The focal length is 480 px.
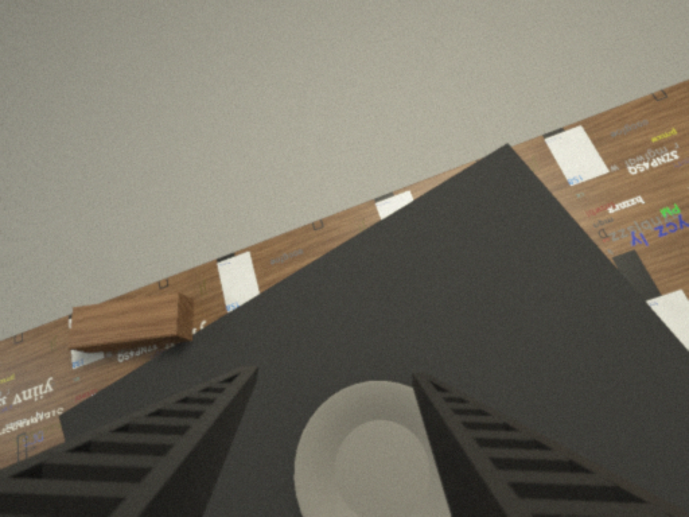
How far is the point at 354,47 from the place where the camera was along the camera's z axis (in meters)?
1.45

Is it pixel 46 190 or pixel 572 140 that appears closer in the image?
pixel 572 140

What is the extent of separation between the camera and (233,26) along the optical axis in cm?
158.9

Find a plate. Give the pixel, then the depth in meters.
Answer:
(368, 457), 0.413 meters

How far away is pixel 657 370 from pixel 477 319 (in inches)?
5.77

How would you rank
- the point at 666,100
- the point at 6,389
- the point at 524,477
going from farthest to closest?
1. the point at 6,389
2. the point at 666,100
3. the point at 524,477

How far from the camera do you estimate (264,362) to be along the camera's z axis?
465 millimetres

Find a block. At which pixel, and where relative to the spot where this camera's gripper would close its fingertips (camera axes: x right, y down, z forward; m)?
[132, 323], offset (-0.205, 0.027, 0.321)

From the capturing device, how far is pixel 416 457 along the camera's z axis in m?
0.41

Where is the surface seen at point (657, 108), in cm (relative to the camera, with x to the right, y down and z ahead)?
(30.3, -14.5, 46.5)

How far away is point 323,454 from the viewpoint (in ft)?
1.37

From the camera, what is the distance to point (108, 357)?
503 mm

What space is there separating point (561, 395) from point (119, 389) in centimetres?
42.1

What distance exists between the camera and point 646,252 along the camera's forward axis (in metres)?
0.42

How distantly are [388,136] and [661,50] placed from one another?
2.388 ft

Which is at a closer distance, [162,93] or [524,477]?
[524,477]

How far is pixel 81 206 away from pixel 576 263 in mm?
1465

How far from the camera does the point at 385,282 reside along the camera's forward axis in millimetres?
466

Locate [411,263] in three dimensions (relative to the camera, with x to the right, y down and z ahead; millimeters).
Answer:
(65, 5, 466)
